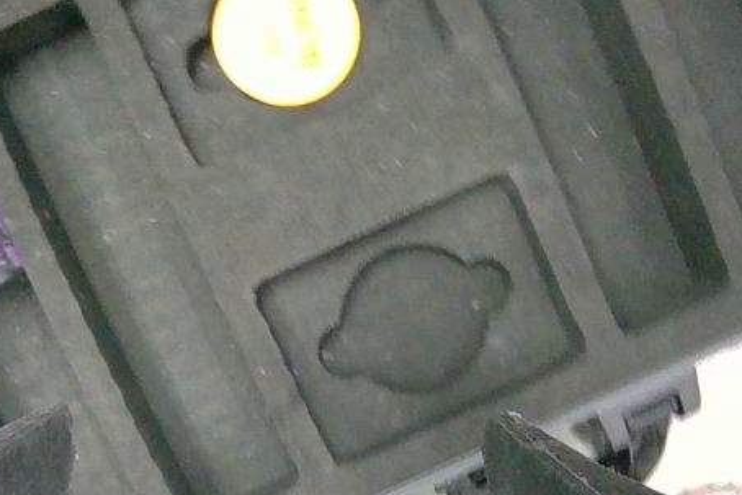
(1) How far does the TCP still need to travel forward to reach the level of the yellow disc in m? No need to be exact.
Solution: Approx. 0.15 metres
